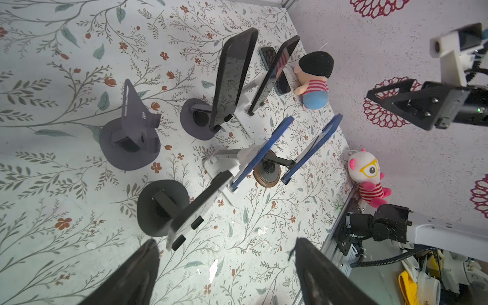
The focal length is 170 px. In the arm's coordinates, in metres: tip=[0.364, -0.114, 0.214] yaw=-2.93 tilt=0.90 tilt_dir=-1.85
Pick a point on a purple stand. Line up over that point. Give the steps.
Purple stand: at (131, 149)
Where the gripper would land: (159, 222)
Gap right in the picture ~ -0.053 m
Gap up in the picture ~ 0.104 m
Picture right, in the arm's axes = (cos(yaw), sin(yaw)) = (cos(-2.93), sin(-2.93)) = (-0.978, -0.210)
Picture up, in the arm's axes = (-sin(yaw), cos(yaw)) = (0.210, -0.978)
Move = gap right * picture right + gap up * picture up = -0.053 * (-0.978, -0.210) + 0.104 * (0.210, -0.978) = (0.074, -0.091) m
New position = tip + move = (0.364, -0.114) + (0.074, -0.091) = (0.438, -0.205) m
Length of the move = sqrt(0.074**2 + (-0.091)**2) = 0.117 m
Lined up before moving (within 0.02 m)? 0.117 >= 0.02, so no
